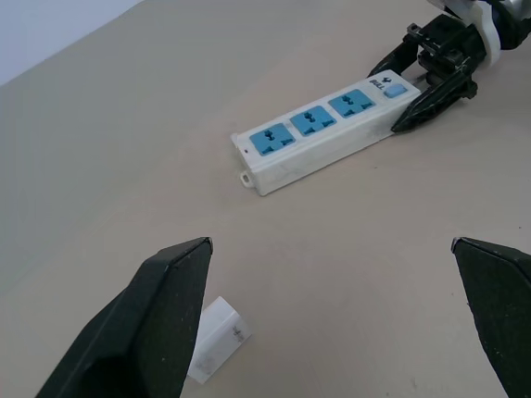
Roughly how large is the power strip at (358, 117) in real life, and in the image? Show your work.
Physical size ≈ 16.5 cm
Opposite edges: (245, 166), (420, 92)
Apparent size = √((420 - 245)² + (166 - 92)²) = 190 px
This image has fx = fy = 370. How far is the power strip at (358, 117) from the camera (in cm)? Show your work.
Depth = focal length · physical size / apparent size = 370 · 16.5 / 190 = 32.1 cm
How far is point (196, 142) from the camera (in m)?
0.375
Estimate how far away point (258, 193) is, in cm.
31.8
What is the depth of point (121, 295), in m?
0.066
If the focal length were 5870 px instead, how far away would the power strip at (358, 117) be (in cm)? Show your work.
Depth = focal length · physical size / apparent size = 5870 · 16.5 / 190 = 509.8 cm
